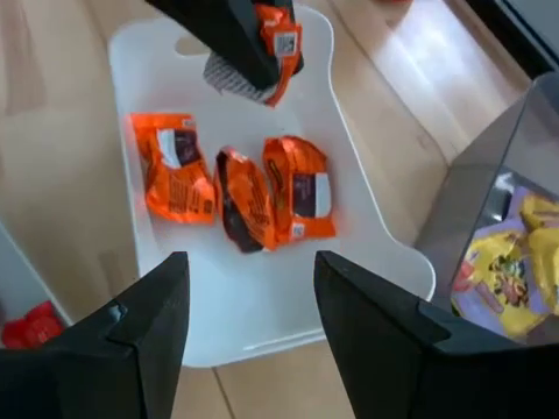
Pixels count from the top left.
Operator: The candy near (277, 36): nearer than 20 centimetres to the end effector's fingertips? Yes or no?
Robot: Yes
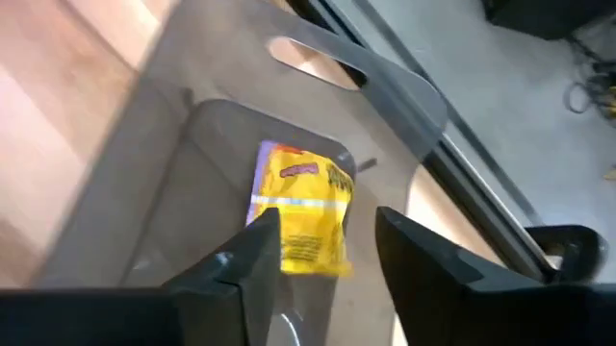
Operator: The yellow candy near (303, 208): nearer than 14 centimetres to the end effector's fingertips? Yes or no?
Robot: Yes
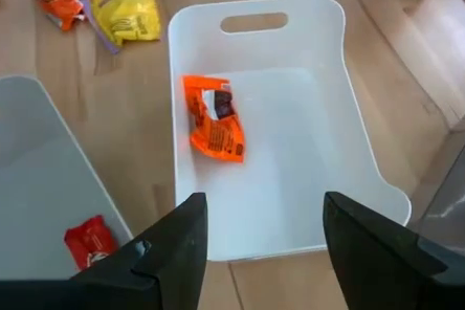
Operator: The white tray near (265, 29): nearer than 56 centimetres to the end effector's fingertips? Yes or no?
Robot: Yes
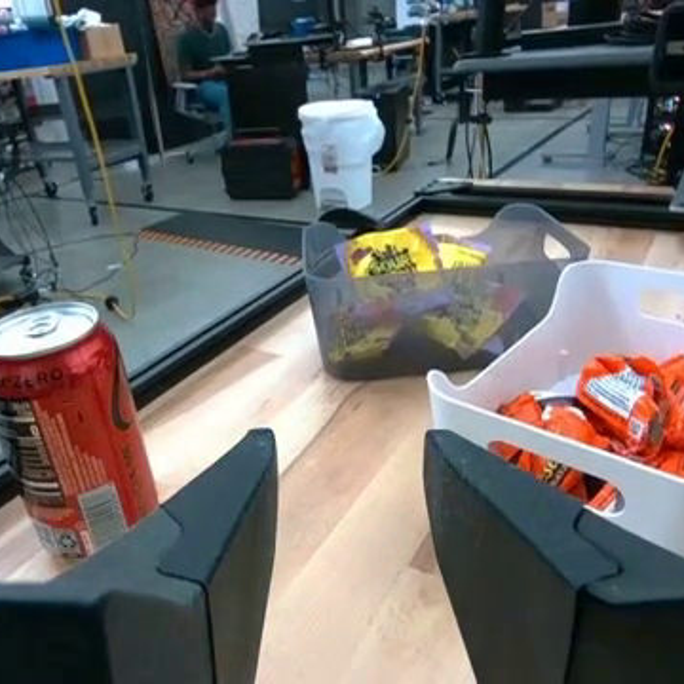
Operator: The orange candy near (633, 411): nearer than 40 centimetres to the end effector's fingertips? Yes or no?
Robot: Yes
